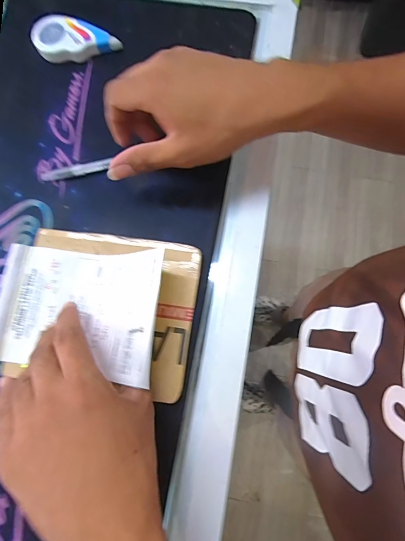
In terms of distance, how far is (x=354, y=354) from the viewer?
28.3cm

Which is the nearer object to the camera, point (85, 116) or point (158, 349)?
point (158, 349)

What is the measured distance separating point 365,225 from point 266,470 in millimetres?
1117

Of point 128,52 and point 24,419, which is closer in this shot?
point 24,419

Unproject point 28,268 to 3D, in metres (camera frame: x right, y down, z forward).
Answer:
(-0.161, -0.002, 0.306)

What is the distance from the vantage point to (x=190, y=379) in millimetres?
287

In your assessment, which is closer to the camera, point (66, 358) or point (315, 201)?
point (66, 358)

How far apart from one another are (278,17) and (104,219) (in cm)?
29.9

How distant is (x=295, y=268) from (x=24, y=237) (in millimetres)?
1204

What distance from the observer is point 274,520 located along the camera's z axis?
118.3 cm

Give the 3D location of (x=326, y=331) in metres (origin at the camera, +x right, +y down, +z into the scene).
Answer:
(0.129, 0.063, 0.344)

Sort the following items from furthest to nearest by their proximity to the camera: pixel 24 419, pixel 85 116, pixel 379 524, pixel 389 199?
pixel 389 199
pixel 85 116
pixel 379 524
pixel 24 419

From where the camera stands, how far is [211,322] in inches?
11.91

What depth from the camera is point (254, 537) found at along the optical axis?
1.177 meters

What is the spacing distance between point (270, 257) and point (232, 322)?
1128 millimetres

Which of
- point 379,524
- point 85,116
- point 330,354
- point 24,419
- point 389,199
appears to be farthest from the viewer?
point 389,199

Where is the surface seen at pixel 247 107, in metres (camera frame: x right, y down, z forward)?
(0.033, -0.120, 0.244)

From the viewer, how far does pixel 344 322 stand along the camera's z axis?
0.317 m

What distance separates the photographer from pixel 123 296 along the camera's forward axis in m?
0.278

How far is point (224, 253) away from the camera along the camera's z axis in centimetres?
31.7

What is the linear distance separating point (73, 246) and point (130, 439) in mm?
180

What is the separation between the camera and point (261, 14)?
37.3cm

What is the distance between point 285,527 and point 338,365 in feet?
3.971
